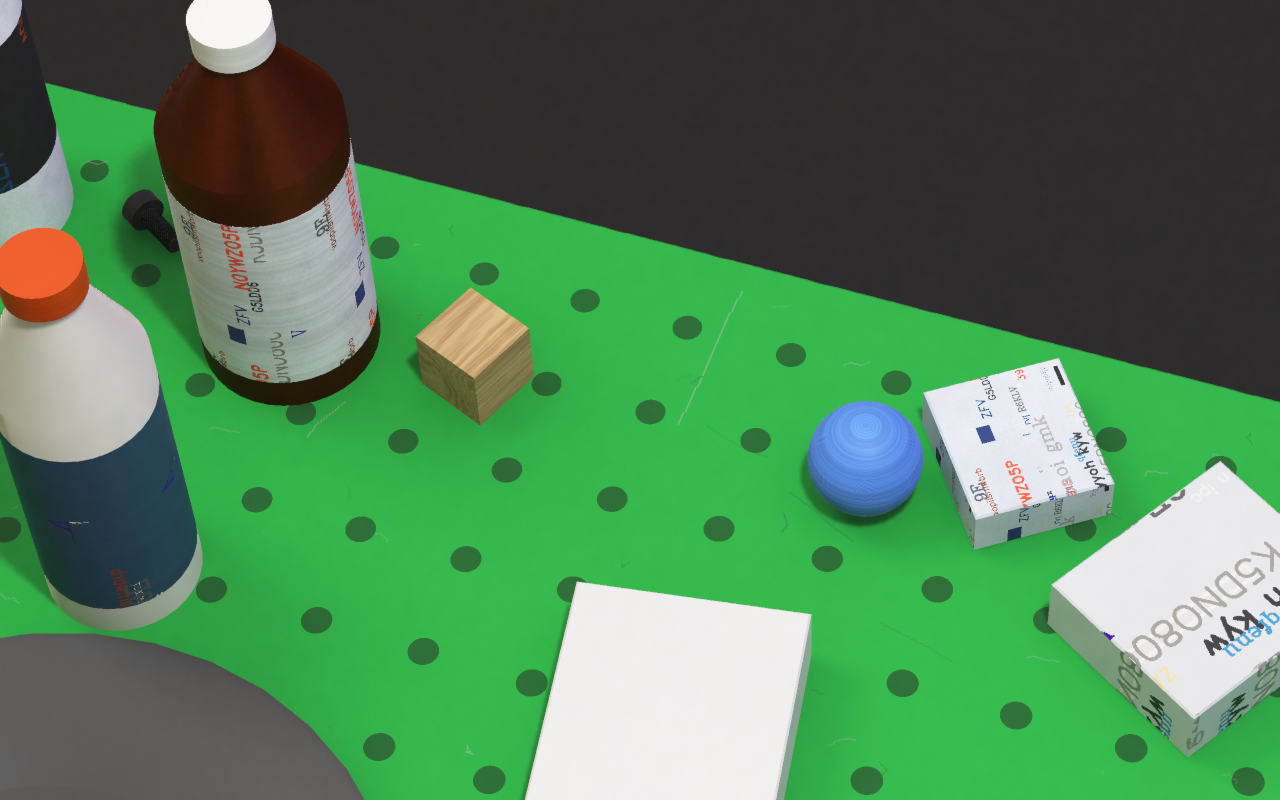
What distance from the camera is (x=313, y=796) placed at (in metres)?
1.25

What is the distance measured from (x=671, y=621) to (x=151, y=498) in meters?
0.19

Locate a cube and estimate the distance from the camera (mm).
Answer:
(475, 356), 1336 mm

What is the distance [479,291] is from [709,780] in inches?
10.08

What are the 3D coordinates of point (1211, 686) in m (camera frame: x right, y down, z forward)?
(0.200, 0.100, 1.242)

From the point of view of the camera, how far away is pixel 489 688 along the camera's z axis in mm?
1286

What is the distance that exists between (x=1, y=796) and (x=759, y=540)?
0.957ft

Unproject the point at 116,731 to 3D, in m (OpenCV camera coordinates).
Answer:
(-0.188, 0.119, 1.269)

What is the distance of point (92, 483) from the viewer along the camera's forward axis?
4.036 ft

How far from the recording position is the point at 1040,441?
51.72 inches

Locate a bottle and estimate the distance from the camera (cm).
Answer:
[266, 210], 126.8 cm

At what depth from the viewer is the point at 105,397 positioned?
1203 mm

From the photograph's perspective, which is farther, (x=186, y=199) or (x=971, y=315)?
(x=971, y=315)

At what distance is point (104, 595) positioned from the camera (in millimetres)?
1287

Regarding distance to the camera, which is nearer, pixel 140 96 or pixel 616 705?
pixel 616 705

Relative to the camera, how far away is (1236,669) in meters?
1.25

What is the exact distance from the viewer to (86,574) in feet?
4.19

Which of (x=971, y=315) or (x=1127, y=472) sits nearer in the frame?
(x=1127, y=472)

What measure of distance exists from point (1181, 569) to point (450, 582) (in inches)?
10.55
